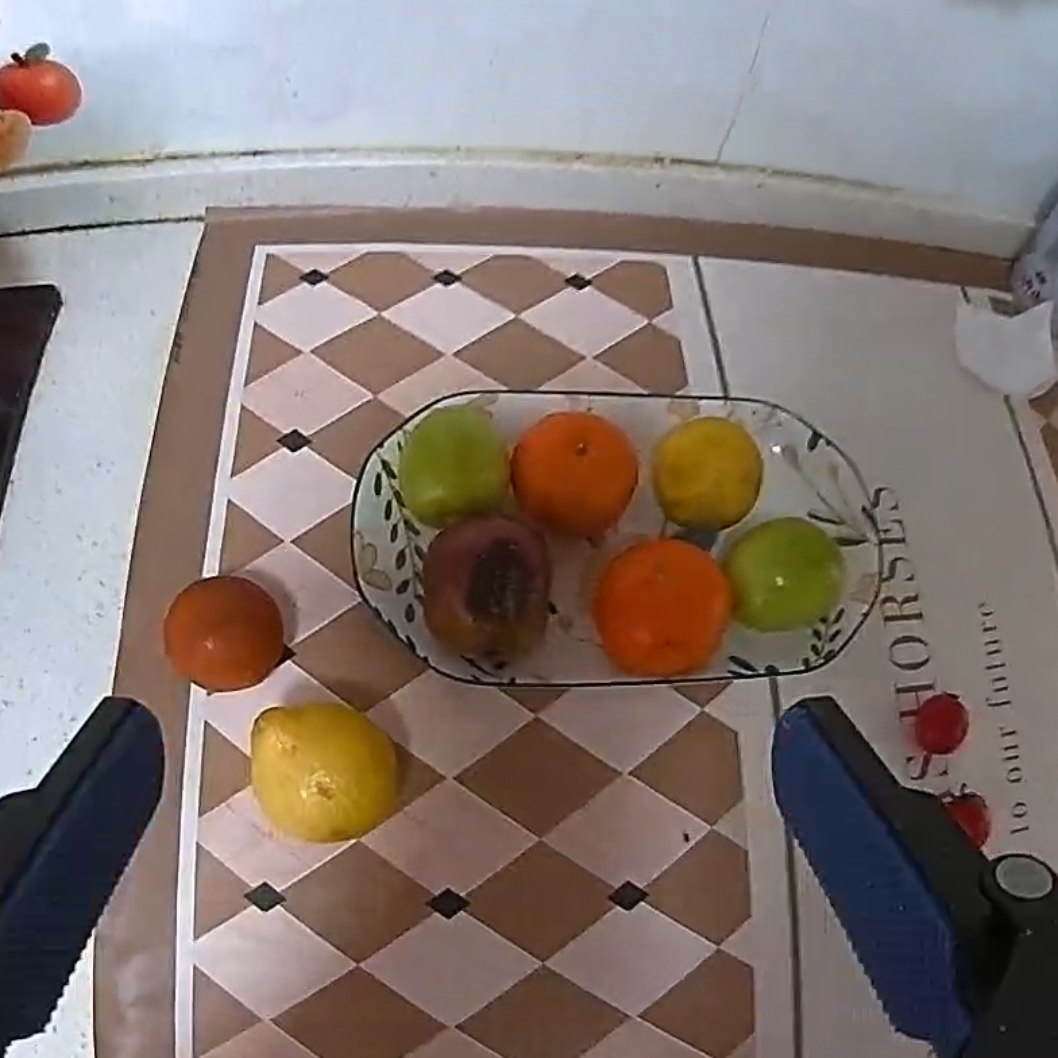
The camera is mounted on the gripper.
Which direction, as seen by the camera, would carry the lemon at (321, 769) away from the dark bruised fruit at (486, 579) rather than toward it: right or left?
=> Left.
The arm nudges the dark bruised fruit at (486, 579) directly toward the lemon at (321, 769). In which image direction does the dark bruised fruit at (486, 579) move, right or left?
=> Left.
